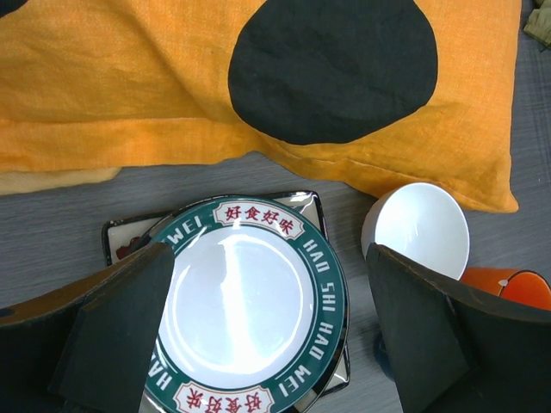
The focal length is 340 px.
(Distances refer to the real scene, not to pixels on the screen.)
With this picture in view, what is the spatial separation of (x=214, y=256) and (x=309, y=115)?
150 millimetres

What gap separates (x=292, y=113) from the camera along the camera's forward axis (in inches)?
10.22

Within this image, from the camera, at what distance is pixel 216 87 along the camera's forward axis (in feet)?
0.756

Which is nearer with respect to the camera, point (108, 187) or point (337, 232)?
point (108, 187)

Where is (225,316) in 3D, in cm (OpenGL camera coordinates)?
(-4.7, -9.9, -31.0)

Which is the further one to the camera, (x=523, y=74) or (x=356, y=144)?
(x=523, y=74)

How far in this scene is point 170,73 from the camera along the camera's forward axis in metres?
0.225

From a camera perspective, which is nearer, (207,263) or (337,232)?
(207,263)

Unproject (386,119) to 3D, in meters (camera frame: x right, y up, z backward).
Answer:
(0.091, 0.074, -0.279)

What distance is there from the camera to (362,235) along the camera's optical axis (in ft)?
1.143

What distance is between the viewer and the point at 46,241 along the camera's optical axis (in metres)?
0.290

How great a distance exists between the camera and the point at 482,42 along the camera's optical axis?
268 millimetres

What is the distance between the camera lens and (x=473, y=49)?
26.7cm

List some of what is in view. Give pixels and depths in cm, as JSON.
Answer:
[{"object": "large orange cartoon pillow", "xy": [172, 103], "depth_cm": 26.0}, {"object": "orange mug", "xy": [516, 284], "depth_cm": 34.9}, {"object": "white bowl", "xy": [417, 228], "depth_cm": 38.7}, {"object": "square plate", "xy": [120, 237], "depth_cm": 29.3}]

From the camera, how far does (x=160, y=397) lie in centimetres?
27.2

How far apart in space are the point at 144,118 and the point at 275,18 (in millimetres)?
134

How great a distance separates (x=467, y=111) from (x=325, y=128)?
125mm

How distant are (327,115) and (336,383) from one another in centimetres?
26.6
